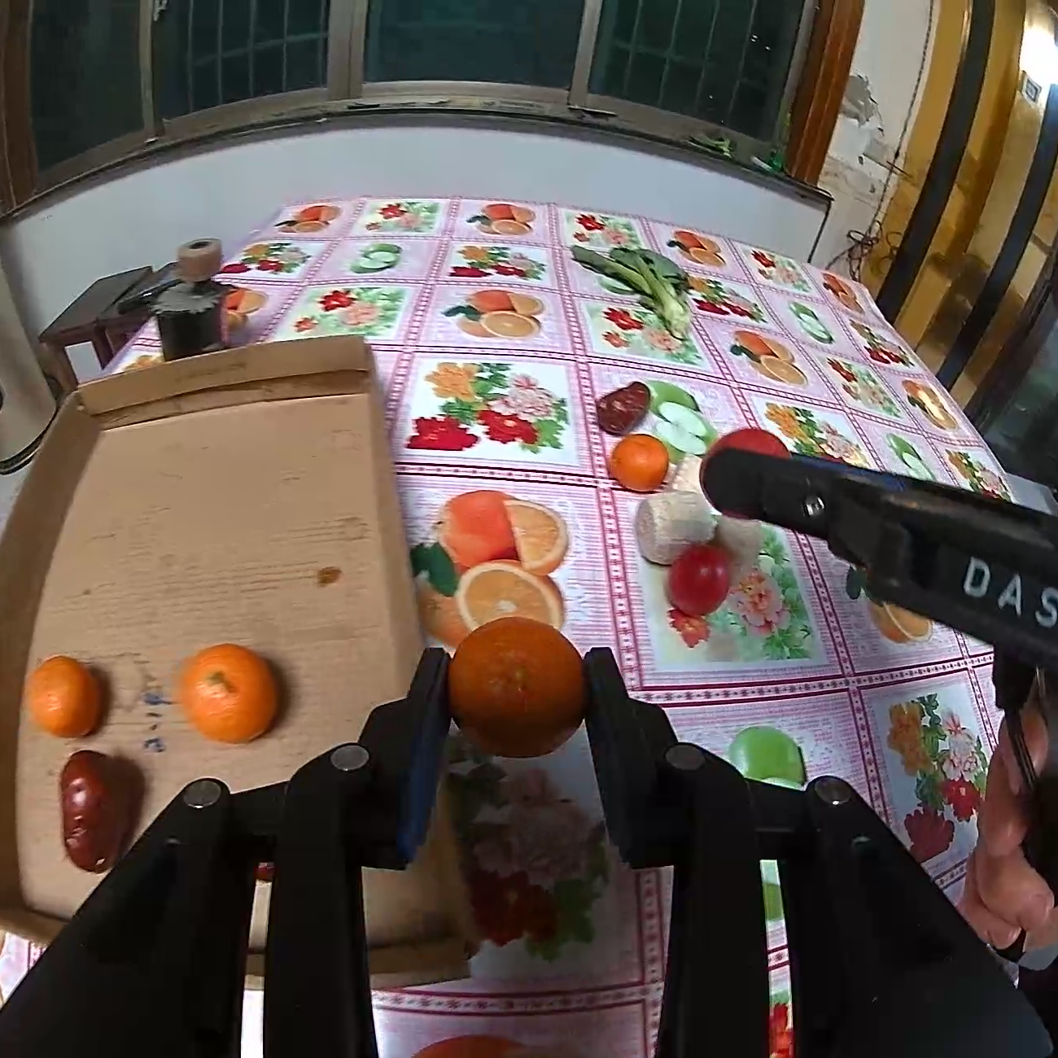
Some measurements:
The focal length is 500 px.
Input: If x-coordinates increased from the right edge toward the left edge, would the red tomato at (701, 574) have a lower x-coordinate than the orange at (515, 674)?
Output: yes
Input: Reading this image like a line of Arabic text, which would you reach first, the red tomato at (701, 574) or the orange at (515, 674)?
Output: the red tomato
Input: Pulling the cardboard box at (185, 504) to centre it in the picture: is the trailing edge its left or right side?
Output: left
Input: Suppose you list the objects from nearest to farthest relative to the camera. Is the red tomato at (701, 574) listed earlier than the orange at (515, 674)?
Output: no
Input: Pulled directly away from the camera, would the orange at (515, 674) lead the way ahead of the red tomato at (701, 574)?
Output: no
